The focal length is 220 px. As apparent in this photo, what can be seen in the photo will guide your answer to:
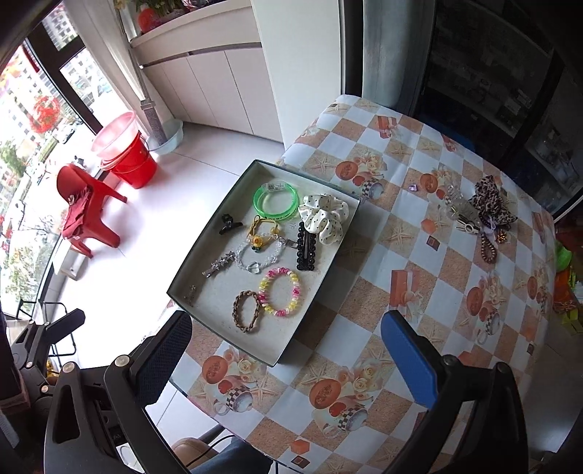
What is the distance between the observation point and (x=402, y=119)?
1.477ft

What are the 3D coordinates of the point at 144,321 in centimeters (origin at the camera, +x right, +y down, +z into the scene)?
(-72.6, 37.4, 94.3)

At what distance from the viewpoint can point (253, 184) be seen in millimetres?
414

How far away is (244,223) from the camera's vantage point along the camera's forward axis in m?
0.387

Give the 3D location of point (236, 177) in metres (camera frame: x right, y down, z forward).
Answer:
(-0.268, -0.386, 1.159)

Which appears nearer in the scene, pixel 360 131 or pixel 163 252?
pixel 360 131

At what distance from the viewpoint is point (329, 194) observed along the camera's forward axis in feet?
1.237

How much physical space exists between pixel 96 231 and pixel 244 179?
1191 mm

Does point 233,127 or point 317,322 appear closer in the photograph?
point 317,322

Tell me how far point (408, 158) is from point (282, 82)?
48.5 cm

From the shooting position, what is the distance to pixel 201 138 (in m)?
1.333

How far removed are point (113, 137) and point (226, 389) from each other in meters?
1.622

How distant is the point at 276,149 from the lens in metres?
1.171

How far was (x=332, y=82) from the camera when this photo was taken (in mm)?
507

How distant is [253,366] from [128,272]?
113.1 centimetres

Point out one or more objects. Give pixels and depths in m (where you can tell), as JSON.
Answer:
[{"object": "shallow grey cardboard tray", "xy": [282, 331], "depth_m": 0.321}, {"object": "brown beaded string", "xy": [488, 250]}, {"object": "leopard-print fabric bow", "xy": [490, 204]}, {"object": "translucent green plastic bangle", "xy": [276, 202]}]

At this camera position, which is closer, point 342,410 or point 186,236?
point 342,410

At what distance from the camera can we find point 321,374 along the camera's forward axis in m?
0.291
